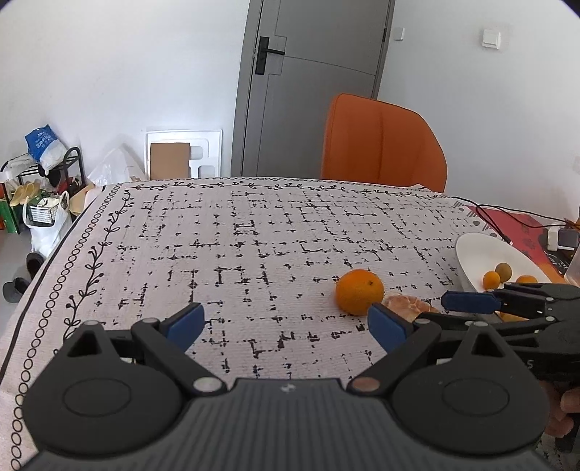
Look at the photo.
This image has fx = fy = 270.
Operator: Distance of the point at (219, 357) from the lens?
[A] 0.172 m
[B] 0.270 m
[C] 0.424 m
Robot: A
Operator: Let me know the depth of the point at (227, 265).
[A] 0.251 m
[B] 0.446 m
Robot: A
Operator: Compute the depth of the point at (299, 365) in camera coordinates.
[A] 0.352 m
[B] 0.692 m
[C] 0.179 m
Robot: C
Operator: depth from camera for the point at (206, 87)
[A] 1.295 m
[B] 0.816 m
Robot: A
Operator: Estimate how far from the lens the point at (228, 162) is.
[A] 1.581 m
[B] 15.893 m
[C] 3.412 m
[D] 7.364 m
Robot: A
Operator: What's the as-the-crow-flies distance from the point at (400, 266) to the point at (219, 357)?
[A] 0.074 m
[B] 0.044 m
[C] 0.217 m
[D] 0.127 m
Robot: C
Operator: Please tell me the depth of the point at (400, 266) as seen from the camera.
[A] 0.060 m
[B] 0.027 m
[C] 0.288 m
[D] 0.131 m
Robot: C
